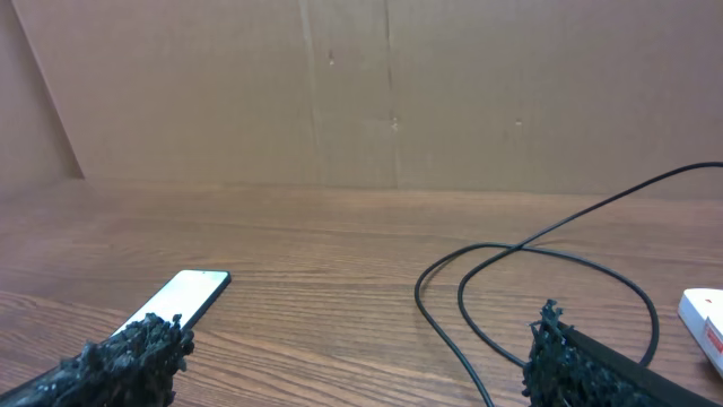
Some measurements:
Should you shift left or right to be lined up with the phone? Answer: left
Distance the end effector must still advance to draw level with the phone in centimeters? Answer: 26.9 cm
